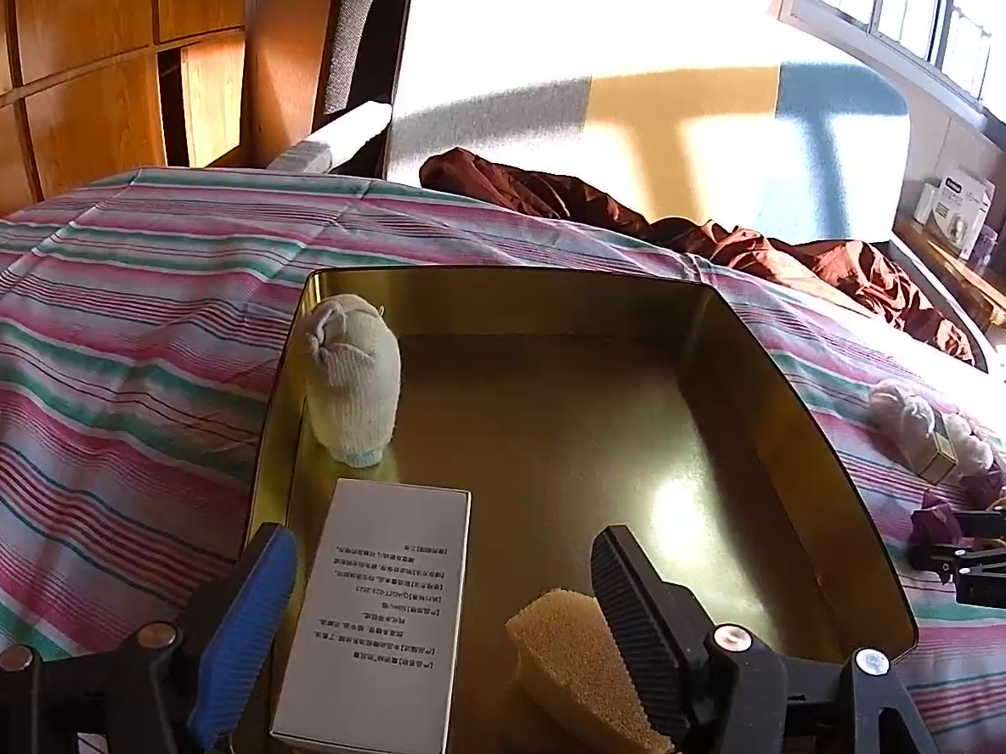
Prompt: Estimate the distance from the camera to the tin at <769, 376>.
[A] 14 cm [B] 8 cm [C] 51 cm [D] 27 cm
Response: [D] 27 cm

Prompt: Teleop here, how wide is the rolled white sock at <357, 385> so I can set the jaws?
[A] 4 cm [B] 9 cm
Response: [A] 4 cm

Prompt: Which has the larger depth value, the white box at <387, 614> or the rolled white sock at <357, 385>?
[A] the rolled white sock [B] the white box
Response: [A] the rolled white sock

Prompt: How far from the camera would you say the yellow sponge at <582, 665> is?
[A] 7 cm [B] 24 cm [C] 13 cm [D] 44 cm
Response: [C] 13 cm

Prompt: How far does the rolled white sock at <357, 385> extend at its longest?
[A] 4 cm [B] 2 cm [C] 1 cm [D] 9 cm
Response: [D] 9 cm

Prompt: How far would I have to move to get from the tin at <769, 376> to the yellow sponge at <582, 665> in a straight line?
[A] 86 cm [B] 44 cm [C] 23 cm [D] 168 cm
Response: [C] 23 cm

